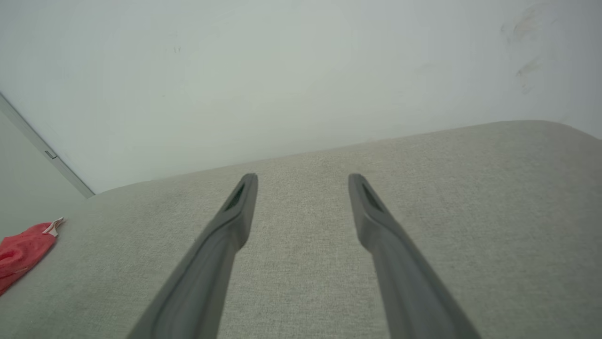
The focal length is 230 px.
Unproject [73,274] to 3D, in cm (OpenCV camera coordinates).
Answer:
(-34.4, 16.3, 32.8)

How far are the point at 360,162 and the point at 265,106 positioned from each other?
0.323 metres

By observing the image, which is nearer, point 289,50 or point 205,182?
point 205,182

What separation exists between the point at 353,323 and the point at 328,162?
0.837ft

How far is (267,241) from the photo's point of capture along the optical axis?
0.278m

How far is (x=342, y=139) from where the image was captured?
0.612 metres

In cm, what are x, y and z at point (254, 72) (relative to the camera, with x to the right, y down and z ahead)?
(-10.9, -22.7, 54.6)

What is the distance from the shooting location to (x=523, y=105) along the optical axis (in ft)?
1.654

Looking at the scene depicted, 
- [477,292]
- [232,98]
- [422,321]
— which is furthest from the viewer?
[232,98]

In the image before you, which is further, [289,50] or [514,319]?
[289,50]

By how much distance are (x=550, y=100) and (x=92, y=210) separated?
107.9 centimetres

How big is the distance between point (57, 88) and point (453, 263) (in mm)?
1011

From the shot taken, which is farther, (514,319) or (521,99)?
(521,99)

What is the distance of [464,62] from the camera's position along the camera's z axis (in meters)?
0.476

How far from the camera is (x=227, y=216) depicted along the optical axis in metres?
0.082

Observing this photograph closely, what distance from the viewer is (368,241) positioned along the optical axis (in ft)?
0.267

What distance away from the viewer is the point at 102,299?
0.273 meters

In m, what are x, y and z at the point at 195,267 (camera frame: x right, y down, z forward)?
(-0.029, 0.028, 0.064)

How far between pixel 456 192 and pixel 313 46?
0.407 meters

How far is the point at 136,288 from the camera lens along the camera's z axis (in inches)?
10.78

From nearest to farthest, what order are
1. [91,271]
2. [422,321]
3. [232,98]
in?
[422,321] → [91,271] → [232,98]

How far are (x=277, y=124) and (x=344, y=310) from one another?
48.9 centimetres

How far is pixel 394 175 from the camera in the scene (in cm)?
32.0
